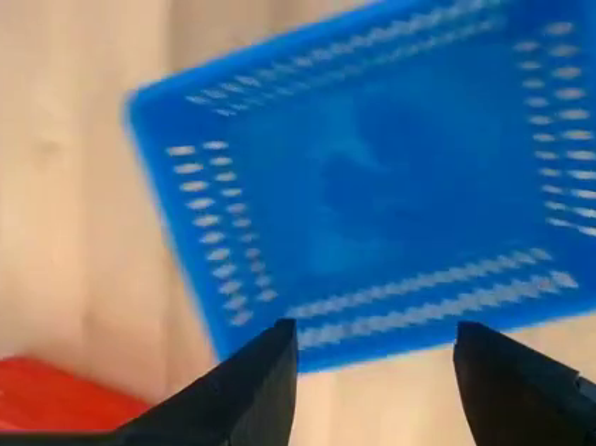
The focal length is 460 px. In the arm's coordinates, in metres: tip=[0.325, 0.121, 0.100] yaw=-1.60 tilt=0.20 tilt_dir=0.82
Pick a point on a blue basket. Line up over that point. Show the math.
Blue basket: pixel (400, 184)
Spot straight below the gripper: (396, 247)
Error right in the picture ≈ 0.000 m
Error up in the picture ≈ 0.029 m
Picture right, in the arm's axes = (cos(yaw), sin(yaw)) = (cos(-1.60), sin(-1.60)) = (-0.029, -1.000)
Picture up, in the arm's axes = (-sin(yaw), cos(yaw)) = (1.000, -0.029)
Move = error right * picture right + error up * picture up = 0.000 * (-0.029, -1.000) + 0.029 * (1.000, -0.029) = (0.029, -0.001) m
Target = tip + move = (0.325, 0.121) + (0.029, -0.001) = (0.354, 0.120) m
Length of the move = sqrt(0.029^2 + (-0.001)^2) = 0.029 m
Lined up before the move (within 0.02 m)? 0.029 >= 0.02, so no
